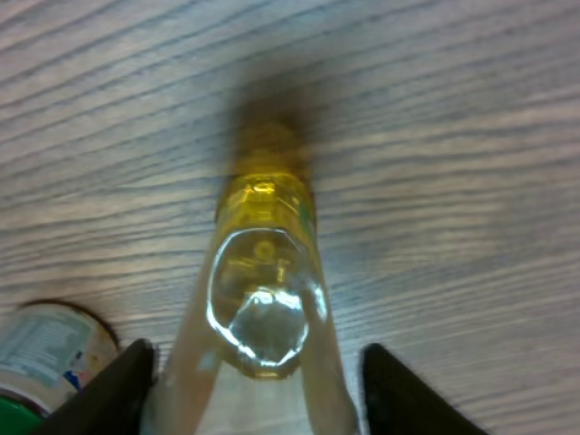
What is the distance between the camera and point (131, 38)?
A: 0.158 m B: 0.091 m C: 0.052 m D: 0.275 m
A
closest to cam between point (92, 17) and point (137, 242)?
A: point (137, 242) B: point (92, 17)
B
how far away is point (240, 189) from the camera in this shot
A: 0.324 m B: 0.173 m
B
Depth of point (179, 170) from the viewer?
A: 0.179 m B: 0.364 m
A
